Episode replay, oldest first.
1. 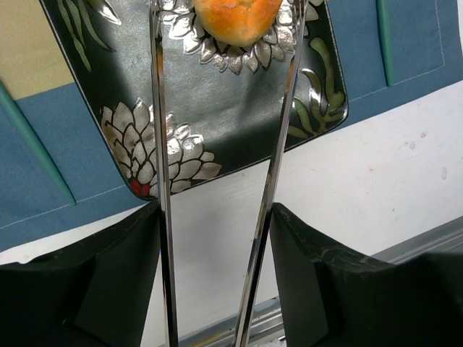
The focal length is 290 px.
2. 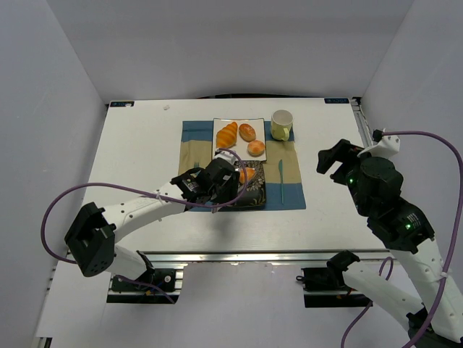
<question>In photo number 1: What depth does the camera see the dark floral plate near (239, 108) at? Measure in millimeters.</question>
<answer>234 millimeters</answer>
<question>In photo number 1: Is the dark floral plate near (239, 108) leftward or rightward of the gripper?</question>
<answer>right</answer>
